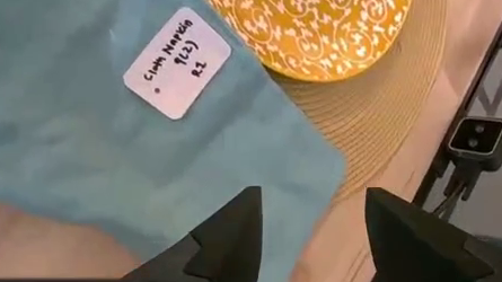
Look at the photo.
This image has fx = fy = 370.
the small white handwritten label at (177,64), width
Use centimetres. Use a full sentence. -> To grasp the small white handwritten label at (177,64), the gripper must open about 3.6 centimetres.
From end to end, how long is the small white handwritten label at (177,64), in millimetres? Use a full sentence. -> The length of the small white handwritten label at (177,64) is about 54 millimetres.
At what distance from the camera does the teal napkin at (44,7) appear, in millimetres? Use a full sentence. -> Along the camera's viewing axis, the teal napkin at (44,7) is 162 millimetres out.
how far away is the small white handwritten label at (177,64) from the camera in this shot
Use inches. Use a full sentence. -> From where the picture was taken, the small white handwritten label at (177,64) is about 7.7 inches away.
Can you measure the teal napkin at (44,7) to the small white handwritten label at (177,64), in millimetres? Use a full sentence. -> distance from the teal napkin at (44,7) to the small white handwritten label at (177,64) is roughly 64 millimetres
